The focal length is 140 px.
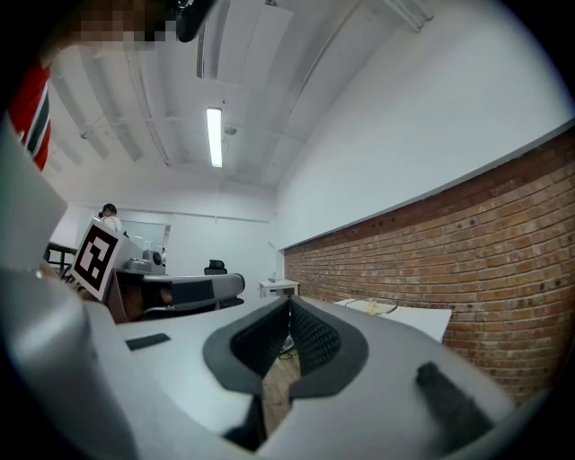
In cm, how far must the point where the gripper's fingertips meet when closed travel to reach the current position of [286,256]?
298.8

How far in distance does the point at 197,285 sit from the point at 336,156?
1.710m

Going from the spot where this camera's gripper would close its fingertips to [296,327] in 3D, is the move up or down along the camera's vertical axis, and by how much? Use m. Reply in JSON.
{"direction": "down", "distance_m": 0.021}

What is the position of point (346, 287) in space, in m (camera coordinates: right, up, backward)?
(0.600, -0.611, -1.314)

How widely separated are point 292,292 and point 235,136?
10.152 feet

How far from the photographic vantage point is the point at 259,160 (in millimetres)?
2831

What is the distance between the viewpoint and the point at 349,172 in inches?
48.14

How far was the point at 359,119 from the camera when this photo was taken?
1.062 m

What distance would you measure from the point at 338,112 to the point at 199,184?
3328 mm

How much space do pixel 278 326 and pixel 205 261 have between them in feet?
10.652

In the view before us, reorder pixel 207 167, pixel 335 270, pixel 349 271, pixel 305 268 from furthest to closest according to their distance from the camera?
pixel 207 167 > pixel 305 268 > pixel 335 270 > pixel 349 271

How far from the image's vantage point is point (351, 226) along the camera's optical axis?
134.5 centimetres

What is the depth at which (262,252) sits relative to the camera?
10.480 ft

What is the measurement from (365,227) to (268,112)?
2126 mm

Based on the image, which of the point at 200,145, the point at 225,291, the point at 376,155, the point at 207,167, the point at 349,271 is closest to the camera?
the point at 225,291

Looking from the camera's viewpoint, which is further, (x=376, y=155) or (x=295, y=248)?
(x=295, y=248)

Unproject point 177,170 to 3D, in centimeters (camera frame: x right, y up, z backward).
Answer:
(-295.1, 155.8, -282.0)

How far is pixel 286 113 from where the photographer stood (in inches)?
68.30

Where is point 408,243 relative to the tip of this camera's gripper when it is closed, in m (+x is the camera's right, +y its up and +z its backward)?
(0.863, -0.046, -0.689)

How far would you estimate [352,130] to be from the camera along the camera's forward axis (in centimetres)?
117.2

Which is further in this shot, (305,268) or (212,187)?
(212,187)

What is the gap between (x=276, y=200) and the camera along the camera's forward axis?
142.97 inches

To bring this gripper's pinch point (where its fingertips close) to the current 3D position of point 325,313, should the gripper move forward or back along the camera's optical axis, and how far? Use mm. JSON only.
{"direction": "back", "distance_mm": 33}

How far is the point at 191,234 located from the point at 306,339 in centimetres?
343.9

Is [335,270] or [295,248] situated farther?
[295,248]

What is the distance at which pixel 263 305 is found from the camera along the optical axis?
0.084 m

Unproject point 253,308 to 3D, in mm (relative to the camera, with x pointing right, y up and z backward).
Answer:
(-23, -50, -78)
